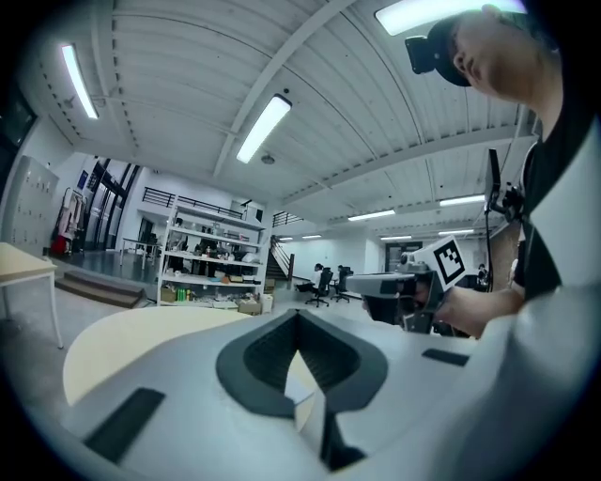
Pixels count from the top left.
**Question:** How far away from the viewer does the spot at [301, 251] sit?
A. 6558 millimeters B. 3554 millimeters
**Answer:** A

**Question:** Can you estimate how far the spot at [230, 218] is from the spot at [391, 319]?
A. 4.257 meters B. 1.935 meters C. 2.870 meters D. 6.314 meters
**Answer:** C

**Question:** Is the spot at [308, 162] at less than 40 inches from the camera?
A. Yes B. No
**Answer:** B

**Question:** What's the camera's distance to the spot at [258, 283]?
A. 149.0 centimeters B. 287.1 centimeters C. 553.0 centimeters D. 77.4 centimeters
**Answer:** B

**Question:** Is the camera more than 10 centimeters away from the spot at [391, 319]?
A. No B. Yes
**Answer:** B

